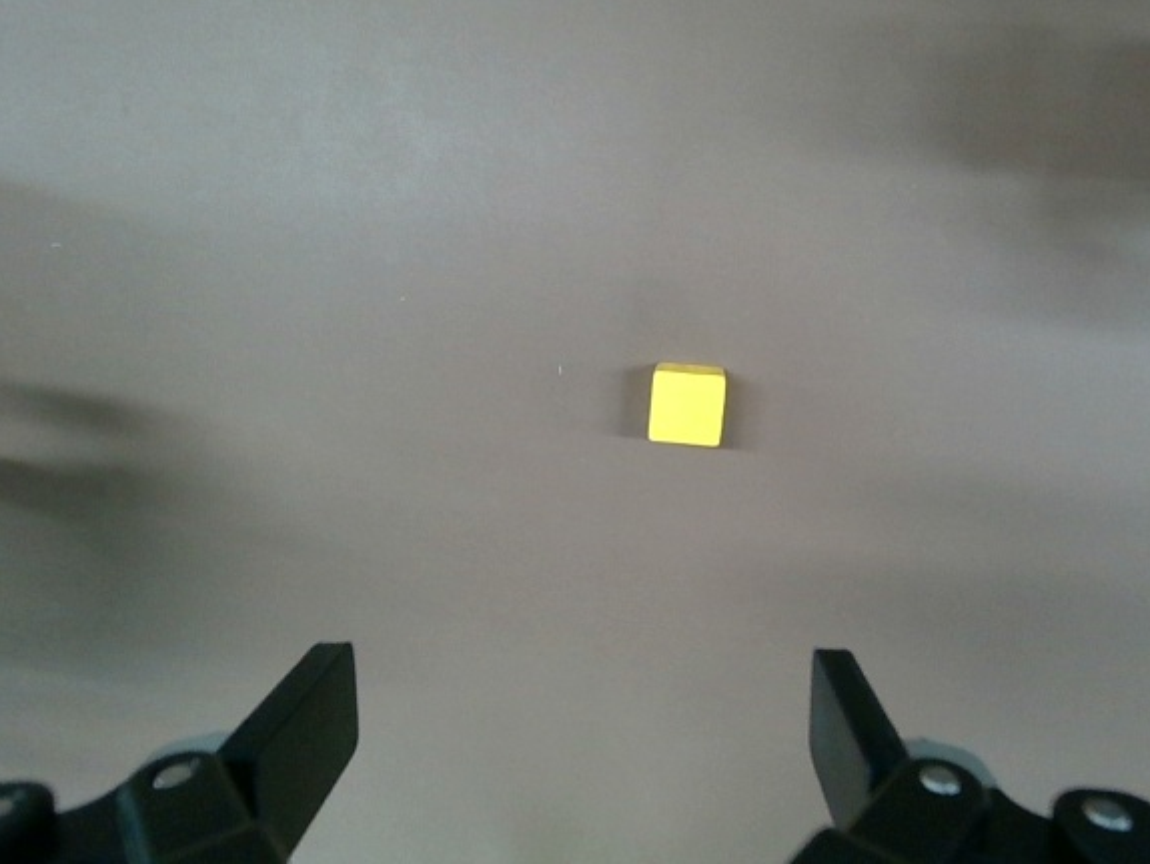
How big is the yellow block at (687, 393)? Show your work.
Physical span ≈ 5.4 cm
Endpoints: (684, 444), (690, 366)
Span in pixels = sqrt((690 - 684)^2 + (444 - 366)^2) = 78 px
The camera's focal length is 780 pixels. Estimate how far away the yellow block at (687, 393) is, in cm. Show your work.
Depth = focal length * physical span / span in pixels = 780 * 5.4 / 78 = 54.0 cm
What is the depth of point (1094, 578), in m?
0.582
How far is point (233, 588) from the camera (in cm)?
63.4
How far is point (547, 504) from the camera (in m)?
0.604
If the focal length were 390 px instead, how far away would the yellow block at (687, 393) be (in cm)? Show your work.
Depth = focal length * physical span / span in pixels = 390 * 5.4 / 78 = 27.0 cm
